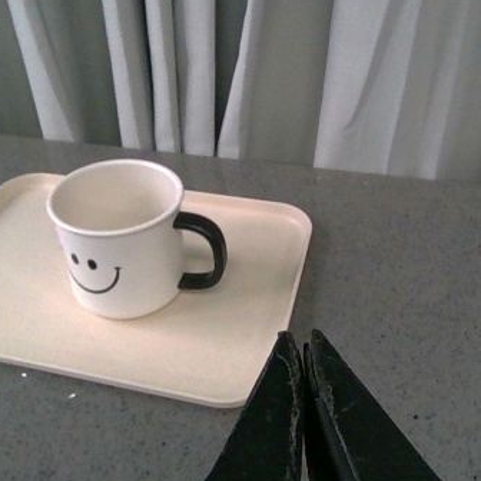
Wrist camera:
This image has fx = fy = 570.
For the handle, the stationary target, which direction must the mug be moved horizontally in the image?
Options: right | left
right
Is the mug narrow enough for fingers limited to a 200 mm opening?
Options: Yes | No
Yes
